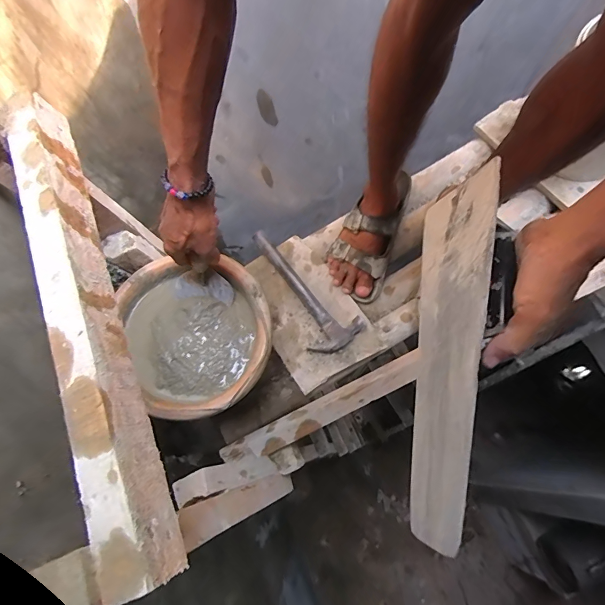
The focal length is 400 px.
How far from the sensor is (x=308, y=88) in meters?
0.934

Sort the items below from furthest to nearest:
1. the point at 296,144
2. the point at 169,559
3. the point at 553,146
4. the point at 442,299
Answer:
the point at 296,144, the point at 553,146, the point at 442,299, the point at 169,559

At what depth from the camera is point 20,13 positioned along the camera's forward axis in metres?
0.578

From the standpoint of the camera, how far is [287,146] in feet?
3.481

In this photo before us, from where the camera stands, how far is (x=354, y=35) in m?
0.855

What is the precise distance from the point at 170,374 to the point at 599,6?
1.396 metres

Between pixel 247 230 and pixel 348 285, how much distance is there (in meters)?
0.626

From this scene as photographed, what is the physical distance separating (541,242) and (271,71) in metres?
0.746

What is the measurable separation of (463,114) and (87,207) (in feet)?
3.974

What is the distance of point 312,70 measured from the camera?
0.895 meters

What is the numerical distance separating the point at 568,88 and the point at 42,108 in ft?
1.870

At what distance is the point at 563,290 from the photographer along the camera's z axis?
28.2 cm

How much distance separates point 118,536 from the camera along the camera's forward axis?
0.889ft

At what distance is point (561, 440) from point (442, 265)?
1961 mm

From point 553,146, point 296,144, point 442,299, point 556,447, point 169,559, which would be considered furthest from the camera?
point 556,447

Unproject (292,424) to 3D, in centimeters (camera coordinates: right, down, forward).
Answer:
(-1.8, 21.9, 71.5)

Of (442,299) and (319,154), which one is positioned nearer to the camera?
(442,299)

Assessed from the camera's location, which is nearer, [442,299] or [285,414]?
[442,299]

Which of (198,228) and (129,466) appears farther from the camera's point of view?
(198,228)

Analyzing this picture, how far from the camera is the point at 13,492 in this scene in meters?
0.314

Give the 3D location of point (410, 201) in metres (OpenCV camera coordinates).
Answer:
(0.217, -0.202, 0.803)

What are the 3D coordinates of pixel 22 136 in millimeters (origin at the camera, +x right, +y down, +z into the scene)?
(-285, -168, 407)

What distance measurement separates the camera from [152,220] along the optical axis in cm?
100.1
